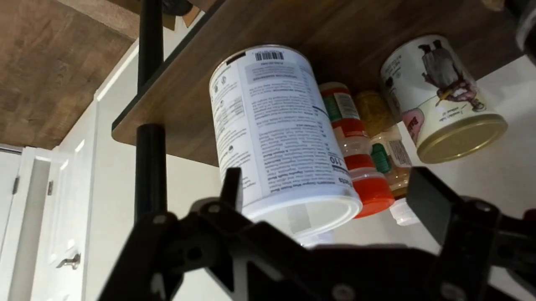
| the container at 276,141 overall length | 7 in. |
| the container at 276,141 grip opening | 4 in. |
